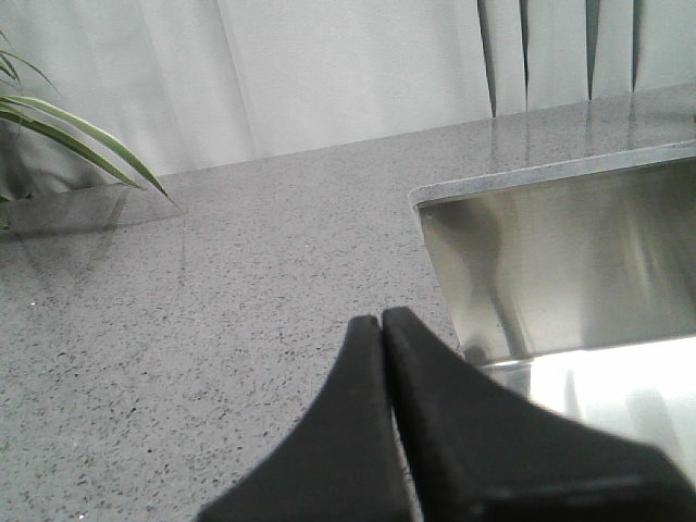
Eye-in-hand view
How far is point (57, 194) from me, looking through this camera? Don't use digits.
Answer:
Six hundred twenty-two millimetres
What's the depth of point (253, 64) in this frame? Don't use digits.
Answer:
Five hundred sixty-seven millimetres
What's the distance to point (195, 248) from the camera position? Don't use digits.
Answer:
Four hundred thirty-one millimetres
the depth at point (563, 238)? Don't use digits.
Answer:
Four hundred fifty-seven millimetres
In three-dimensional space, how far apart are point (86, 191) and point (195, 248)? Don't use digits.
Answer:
Two hundred forty-nine millimetres
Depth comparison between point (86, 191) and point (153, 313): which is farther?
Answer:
Point (86, 191)
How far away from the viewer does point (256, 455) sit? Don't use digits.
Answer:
Two hundred thirty-two millimetres
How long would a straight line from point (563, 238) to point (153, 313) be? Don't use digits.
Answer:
Three hundred thirty-four millimetres
